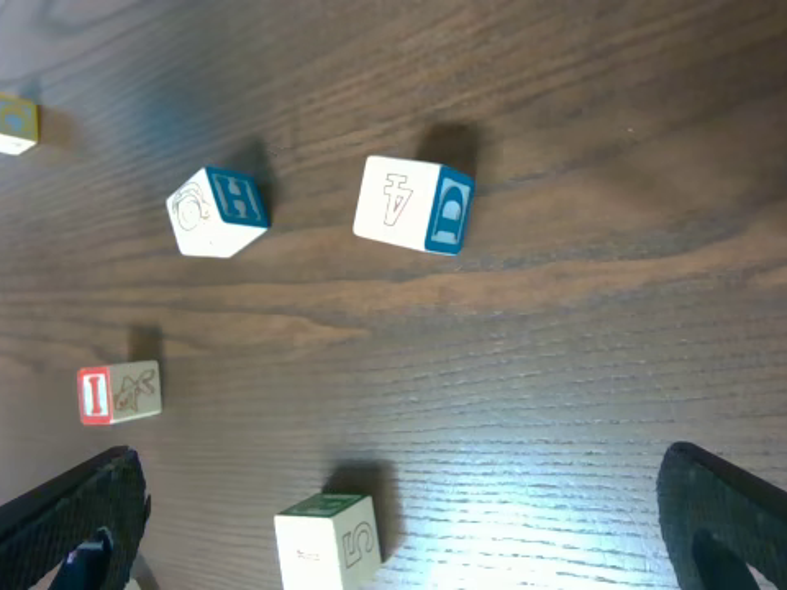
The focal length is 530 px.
Gripper-to-cube near (x=218, y=212) alignment offset, please. Measure in cm. Tell me briefly.
Go 8cm left and 1cm up.

Give me the range from the camera to the cube near (x=218, y=212). Measure in cm. Tell me briefly.
Looks like 23cm.

Give the sideways, vertical and forward/back distances from the fingertips to the block near (x=415, y=195). Measure in cm. Tell me briefly.
Head 1cm right, 3cm up and 11cm forward.

